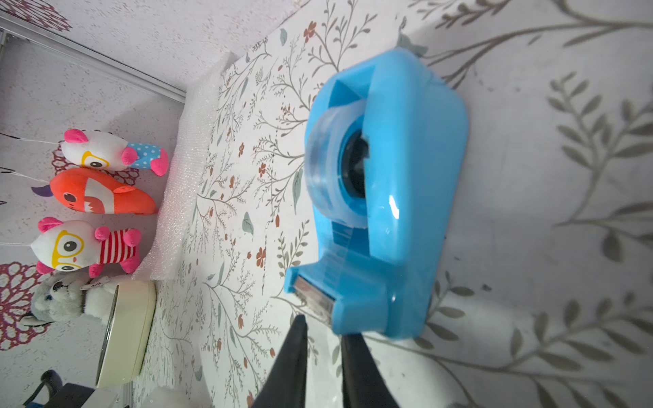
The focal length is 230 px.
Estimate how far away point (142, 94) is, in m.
0.66
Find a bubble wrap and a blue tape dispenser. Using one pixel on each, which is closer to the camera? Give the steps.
Bubble wrap: pixel (182, 190), depth ≈ 46.7 cm
Blue tape dispenser: pixel (388, 125), depth ≈ 7.0 cm
Depths: 7.0 < 46.7
Closer to the camera: blue tape dispenser
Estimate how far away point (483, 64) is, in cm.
9.4
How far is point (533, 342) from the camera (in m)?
0.07
